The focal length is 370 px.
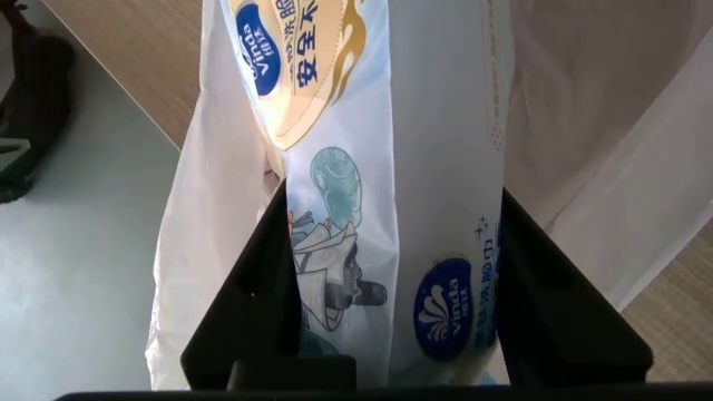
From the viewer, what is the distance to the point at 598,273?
0.166 meters

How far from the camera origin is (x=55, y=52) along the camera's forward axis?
113.1cm

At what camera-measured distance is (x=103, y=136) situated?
3.460ft

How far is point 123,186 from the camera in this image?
102.3cm

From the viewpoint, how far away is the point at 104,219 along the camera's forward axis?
103.8 cm

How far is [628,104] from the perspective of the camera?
0.567 feet

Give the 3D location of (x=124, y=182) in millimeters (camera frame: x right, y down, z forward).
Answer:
(-651, -37, 1024)

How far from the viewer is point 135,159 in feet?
3.335

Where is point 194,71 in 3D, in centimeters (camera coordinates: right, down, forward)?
(-10.7, -8.2, 24.2)

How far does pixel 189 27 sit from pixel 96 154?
3.400ft

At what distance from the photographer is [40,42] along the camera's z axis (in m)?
1.121

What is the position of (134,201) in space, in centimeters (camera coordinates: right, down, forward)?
(-61.4, 1.6, 101.0)

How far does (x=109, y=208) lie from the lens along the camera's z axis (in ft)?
3.391
